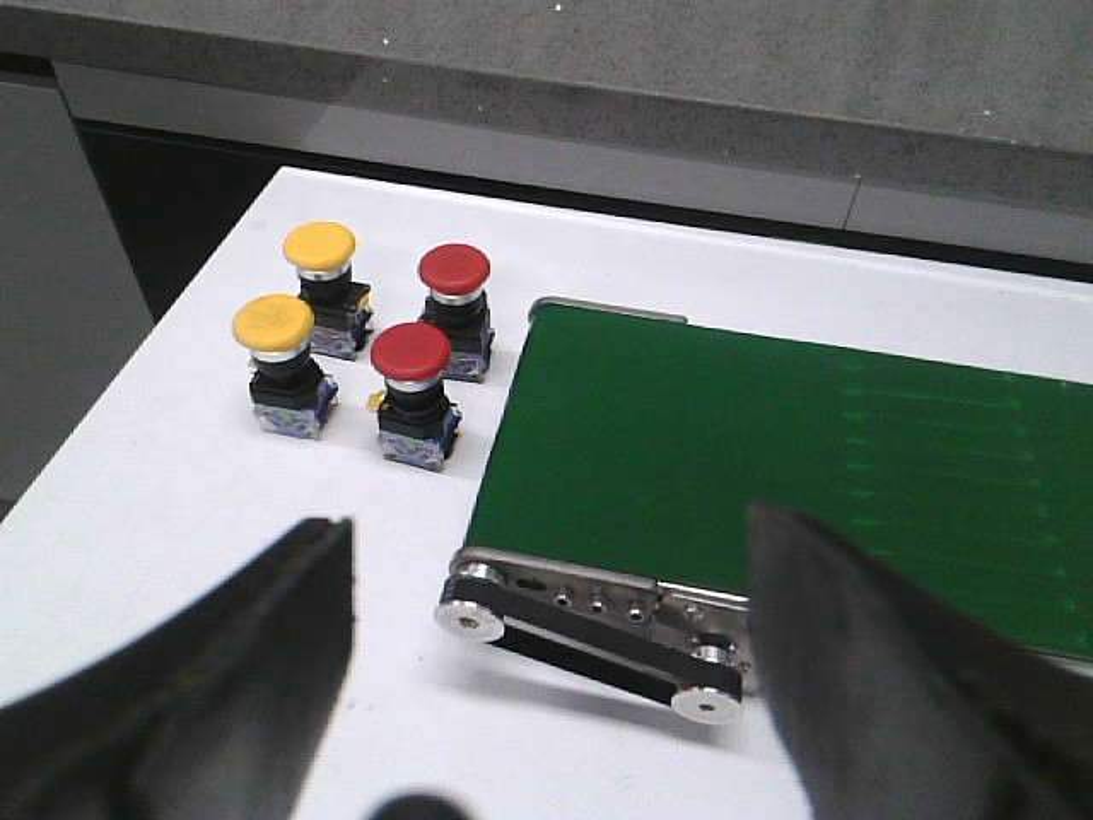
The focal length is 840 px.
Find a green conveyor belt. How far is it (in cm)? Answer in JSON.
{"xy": [642, 431], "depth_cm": 37.8}
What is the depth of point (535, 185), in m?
0.614
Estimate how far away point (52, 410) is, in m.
0.982
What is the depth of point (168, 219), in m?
0.721
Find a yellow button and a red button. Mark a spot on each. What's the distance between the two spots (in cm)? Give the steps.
Yellow button: pixel (320, 246), depth ≈ 45.1 cm
Red button: pixel (412, 351), depth ≈ 39.9 cm
Gap in the image plane ≈ 8.1 cm
Depth gap = 45.1 − 39.9 = 5.2 cm
Total distance = √(gap in the image plane² + depth gap²) = √(8.1² + 5.2²) = 9.6 cm
